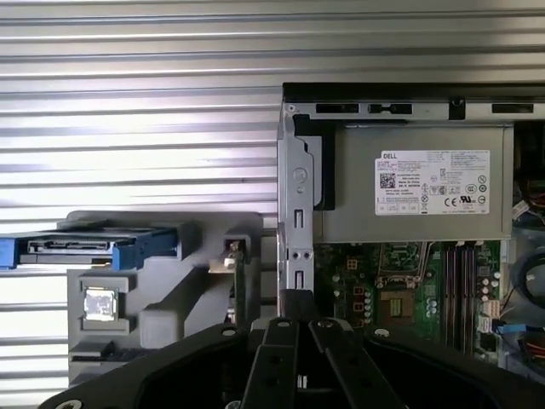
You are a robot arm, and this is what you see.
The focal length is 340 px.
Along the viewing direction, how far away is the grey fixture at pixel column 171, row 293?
Approx. 28 cm.
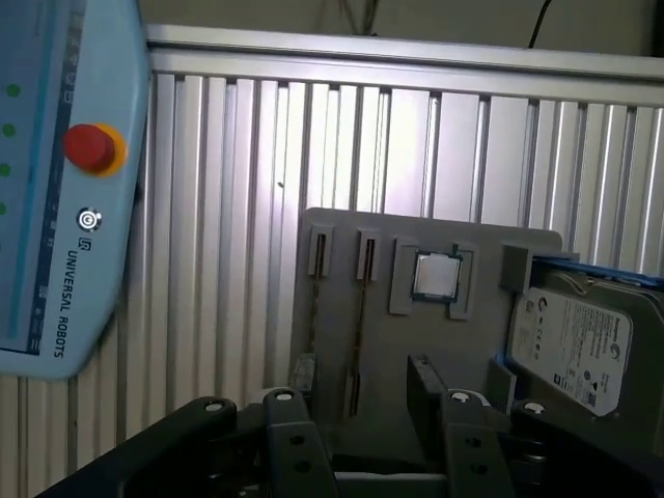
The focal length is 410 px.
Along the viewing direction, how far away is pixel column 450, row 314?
Approx. 32 cm.
